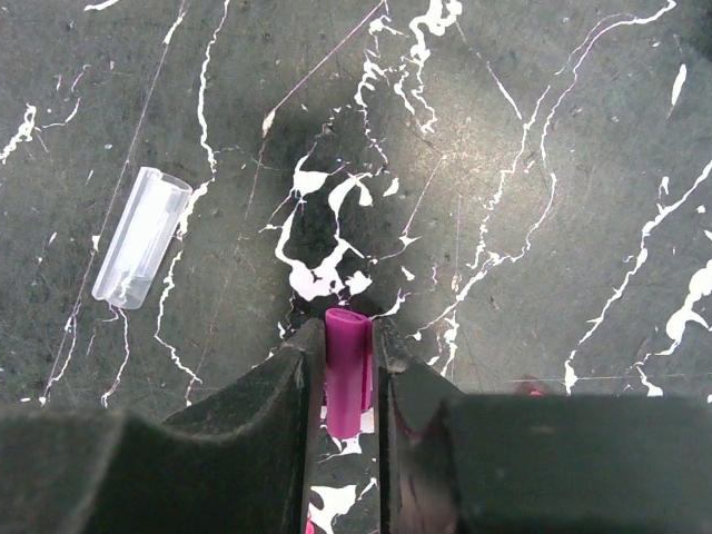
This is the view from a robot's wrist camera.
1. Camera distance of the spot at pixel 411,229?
~144 mm.
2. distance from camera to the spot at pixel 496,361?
~156 mm.
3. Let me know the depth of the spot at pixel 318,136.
~137 mm.
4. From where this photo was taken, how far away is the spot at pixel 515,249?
~145 mm.
